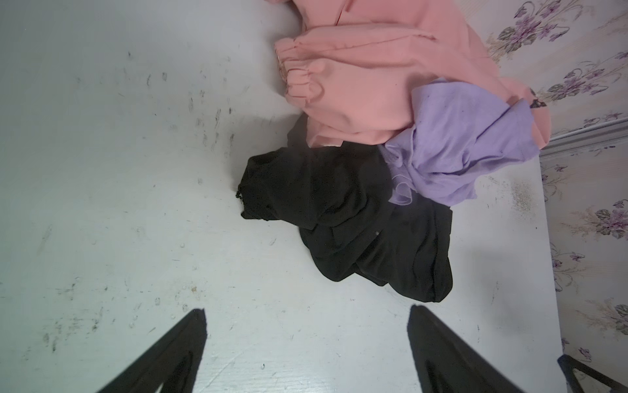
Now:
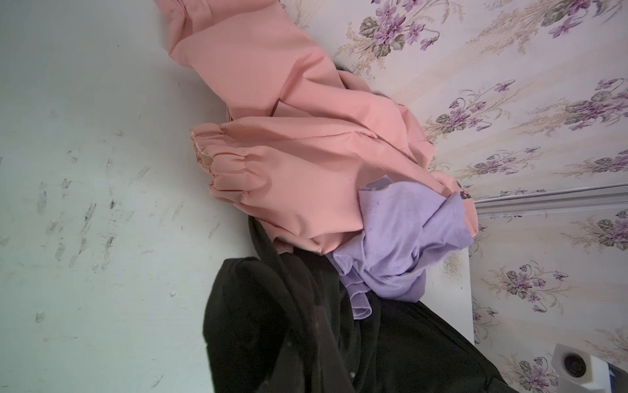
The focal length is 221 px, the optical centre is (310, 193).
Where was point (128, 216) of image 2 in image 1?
[240, 120]
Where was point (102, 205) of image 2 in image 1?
[224, 110]
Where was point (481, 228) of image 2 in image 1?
[559, 168]
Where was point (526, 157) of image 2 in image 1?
[618, 65]
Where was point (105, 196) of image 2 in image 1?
[225, 104]
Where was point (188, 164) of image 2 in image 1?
[275, 84]
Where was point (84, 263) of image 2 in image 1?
[219, 149]
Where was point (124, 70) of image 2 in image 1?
[225, 11]
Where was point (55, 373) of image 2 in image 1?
[213, 219]
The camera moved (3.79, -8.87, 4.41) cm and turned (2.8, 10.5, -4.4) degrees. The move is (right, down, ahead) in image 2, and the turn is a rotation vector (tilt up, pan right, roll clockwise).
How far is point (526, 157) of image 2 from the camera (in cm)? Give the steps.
In image 1: (618, 65)
Lens distortion: small, but non-square pixels can throw off triangulation
Estimated depth ~ 49.7 cm
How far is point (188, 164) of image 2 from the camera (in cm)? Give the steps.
In image 1: (275, 84)
Lens distortion: small, but non-square pixels can throw off triangulation
Estimated depth ~ 21.7 cm
